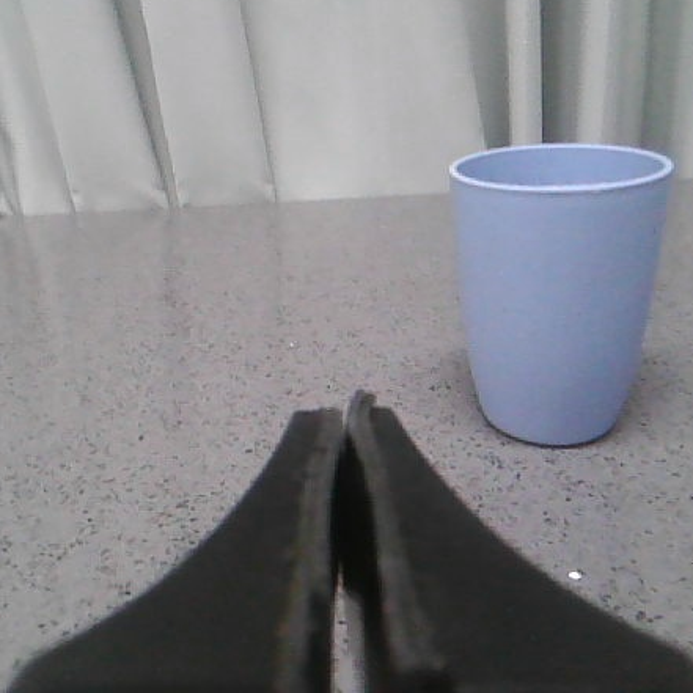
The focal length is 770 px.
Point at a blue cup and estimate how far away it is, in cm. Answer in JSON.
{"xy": [561, 220], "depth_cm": 25.1}
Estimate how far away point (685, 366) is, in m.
0.353
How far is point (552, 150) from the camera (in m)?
0.318
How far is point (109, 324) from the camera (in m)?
0.445
